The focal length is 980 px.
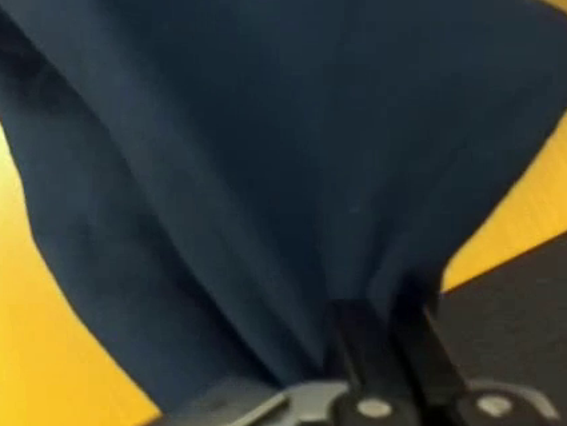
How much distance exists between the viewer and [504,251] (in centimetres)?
60.3

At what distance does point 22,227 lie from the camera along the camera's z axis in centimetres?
62.1

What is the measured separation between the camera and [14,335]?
640mm

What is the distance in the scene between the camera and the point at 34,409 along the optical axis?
654 millimetres

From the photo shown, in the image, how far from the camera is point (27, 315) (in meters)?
0.636

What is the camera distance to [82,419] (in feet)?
2.137

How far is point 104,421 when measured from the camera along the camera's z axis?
0.650 meters

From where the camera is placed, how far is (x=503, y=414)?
129 mm

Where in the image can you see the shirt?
(218, 28)
